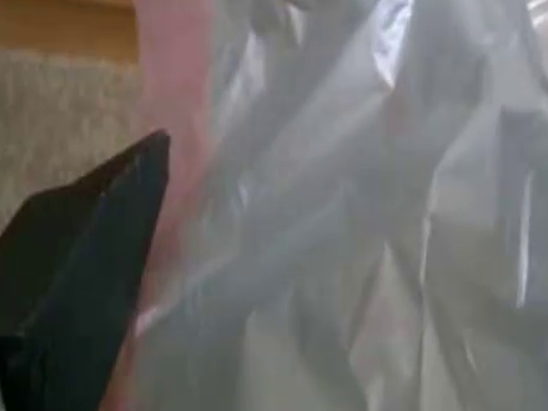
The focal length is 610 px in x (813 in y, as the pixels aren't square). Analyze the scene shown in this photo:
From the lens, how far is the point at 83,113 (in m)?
0.461

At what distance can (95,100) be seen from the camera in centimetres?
46.6

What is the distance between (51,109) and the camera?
0.458 m

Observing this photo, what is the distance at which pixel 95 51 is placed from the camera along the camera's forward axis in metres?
0.474

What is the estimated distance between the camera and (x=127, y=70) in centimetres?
47.8

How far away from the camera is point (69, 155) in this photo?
1.458 ft

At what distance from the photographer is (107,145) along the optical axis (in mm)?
452

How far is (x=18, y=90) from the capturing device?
46.1cm
